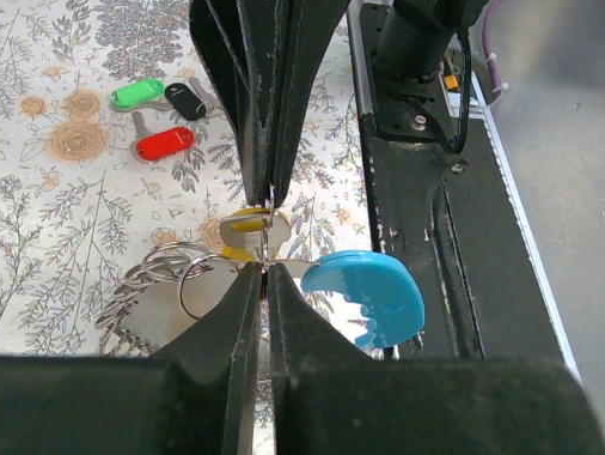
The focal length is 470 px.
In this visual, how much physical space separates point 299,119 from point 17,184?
0.28 m

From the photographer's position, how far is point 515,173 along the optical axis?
416 millimetres

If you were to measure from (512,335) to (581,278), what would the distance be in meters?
0.09

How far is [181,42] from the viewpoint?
0.44 m

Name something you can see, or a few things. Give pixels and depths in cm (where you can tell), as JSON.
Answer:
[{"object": "keyring", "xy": [266, 244]}, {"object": "tan-yellow key", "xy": [245, 232], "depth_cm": 16.3}, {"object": "green key", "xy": [138, 95], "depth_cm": 38.7}]

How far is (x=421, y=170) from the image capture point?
0.40 m

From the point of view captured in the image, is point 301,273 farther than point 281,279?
Yes

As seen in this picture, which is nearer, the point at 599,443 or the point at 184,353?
the point at 599,443

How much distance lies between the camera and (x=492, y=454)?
32 mm

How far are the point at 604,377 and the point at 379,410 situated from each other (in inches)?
14.29

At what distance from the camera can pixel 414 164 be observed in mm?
401

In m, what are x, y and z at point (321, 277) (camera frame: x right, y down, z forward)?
(0.006, 0.018, 0.167)

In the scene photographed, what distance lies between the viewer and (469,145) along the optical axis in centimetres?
42.2

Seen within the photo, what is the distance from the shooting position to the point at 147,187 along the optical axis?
1.130 feet

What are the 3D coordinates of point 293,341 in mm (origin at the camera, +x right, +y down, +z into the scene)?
(-2, 21, 86)

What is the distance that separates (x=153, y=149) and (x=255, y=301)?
0.28 m

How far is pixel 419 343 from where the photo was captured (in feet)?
1.03

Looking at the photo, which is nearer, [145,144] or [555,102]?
[145,144]
